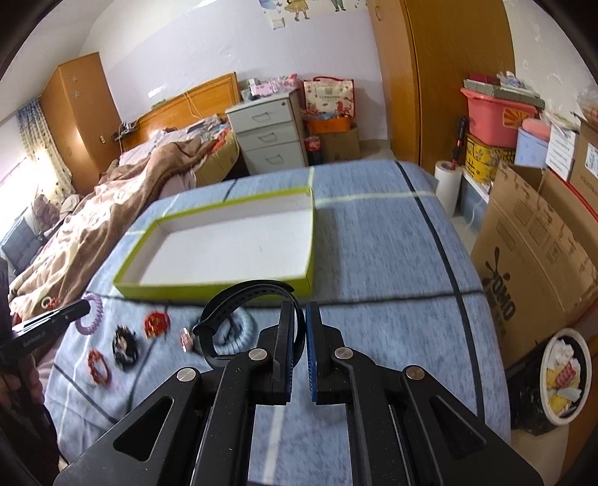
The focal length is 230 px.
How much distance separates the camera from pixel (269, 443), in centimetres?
Pixel (269, 443) sits about 12.2 centimetres away.
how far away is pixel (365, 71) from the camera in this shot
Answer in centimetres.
The camera is 120.1 centimetres from pixel (365, 71).
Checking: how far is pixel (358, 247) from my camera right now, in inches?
Close to 9.5 inches.
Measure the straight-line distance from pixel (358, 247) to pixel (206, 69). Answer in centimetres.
roughly 194.1 centimetres
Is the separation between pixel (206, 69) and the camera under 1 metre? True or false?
False
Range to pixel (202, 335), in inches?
4.6 inches or so.
